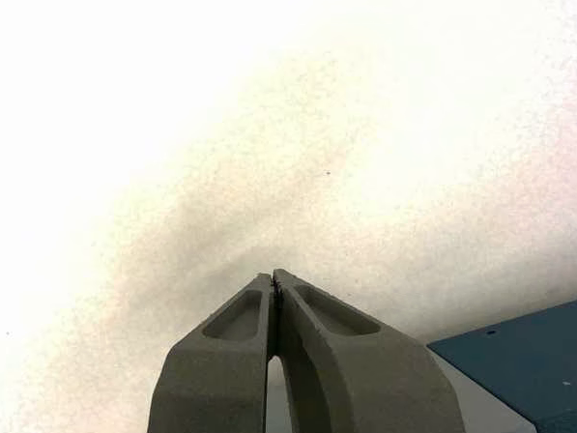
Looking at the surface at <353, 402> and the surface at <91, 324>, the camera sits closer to the surface at <353, 402>.
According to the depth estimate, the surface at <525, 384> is 137mm from the camera.
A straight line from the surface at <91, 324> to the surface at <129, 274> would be 31mm long.
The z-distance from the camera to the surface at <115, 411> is 193mm.
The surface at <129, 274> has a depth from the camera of 197mm.
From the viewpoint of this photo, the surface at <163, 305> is 197mm away.
